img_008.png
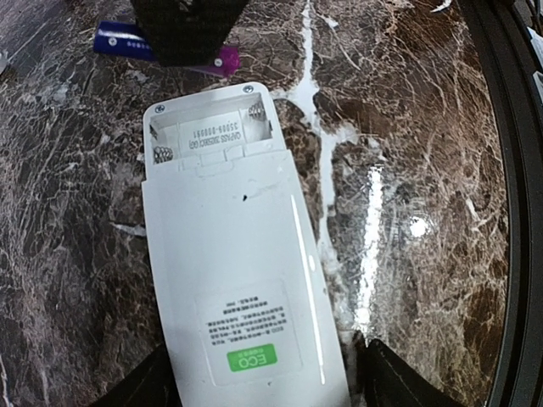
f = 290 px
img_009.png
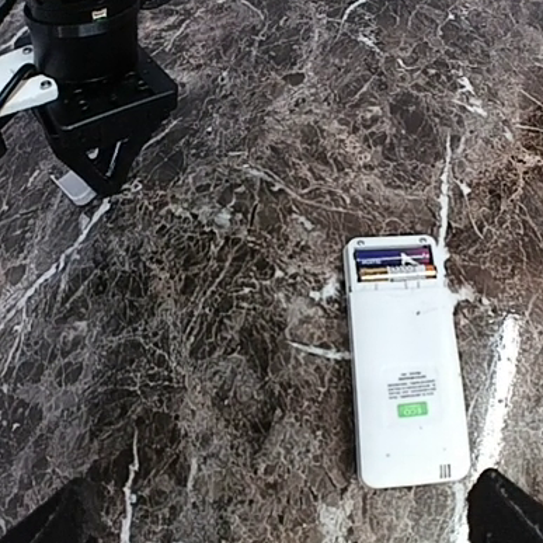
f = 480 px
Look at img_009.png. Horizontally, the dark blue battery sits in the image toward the right.
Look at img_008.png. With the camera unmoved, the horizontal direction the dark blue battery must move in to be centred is right.
